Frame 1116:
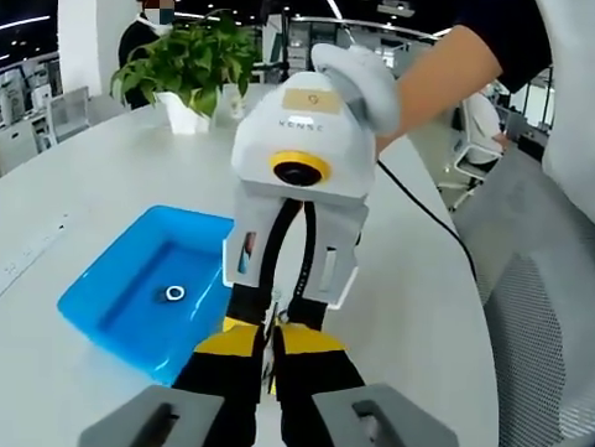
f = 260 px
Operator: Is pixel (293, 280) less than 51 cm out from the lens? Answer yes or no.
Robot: yes
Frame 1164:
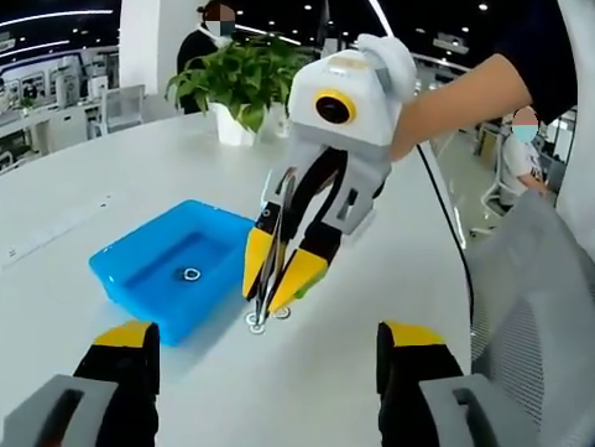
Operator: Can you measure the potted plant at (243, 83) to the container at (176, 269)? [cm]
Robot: 50.2 cm
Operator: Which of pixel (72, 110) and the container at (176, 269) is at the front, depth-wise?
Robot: the container at (176, 269)
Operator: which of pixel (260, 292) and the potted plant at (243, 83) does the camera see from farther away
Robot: the potted plant at (243, 83)
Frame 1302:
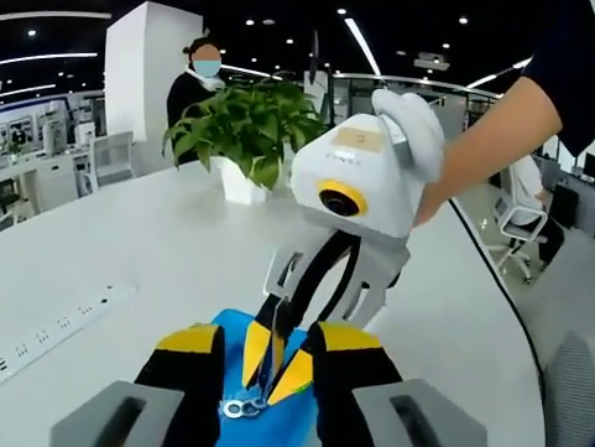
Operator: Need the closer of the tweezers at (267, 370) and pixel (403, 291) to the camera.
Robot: the tweezers at (267, 370)
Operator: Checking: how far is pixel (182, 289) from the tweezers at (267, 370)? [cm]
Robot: 24.4 cm
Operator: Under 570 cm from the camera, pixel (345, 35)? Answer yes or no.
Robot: yes
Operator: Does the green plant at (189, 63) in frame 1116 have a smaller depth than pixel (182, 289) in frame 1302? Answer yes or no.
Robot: no
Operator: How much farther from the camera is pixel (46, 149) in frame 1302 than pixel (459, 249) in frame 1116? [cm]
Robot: 150.4 cm
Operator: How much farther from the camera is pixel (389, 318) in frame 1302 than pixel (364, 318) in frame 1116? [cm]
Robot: 7.8 cm
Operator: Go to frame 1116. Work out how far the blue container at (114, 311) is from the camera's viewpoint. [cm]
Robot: 19.9 cm
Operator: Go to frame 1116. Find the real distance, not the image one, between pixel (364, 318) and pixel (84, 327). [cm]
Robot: 24.1 cm
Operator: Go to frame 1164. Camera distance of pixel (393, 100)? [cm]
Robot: 15.3 cm
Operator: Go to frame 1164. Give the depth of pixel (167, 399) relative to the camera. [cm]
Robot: 15.6 cm
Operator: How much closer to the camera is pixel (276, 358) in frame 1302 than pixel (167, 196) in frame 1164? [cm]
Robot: 28.5 cm
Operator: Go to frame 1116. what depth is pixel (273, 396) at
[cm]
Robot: 16.7 cm
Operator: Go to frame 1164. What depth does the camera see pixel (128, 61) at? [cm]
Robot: 239.0 cm
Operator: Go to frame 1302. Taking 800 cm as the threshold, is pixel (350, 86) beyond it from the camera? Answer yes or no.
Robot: no
